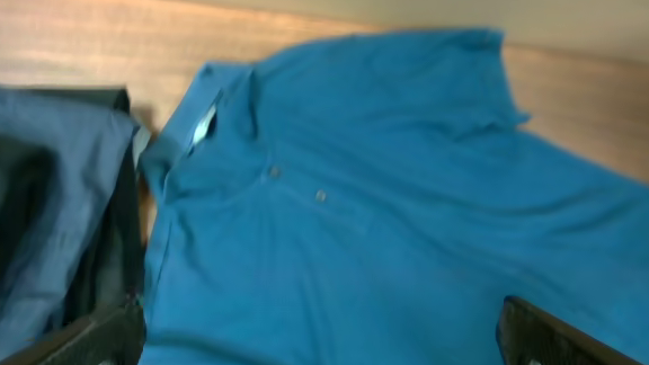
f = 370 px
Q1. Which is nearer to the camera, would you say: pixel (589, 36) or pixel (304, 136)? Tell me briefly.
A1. The nearer one is pixel (304, 136).

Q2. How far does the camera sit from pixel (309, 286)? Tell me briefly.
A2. 16.2 in.

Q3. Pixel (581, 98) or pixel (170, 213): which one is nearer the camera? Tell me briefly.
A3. Pixel (170, 213), by the look of it.

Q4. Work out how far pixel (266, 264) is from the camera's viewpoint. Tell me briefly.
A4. 16.1 in, roughly.

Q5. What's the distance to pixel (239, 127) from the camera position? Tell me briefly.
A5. It's about 17.1 in away.

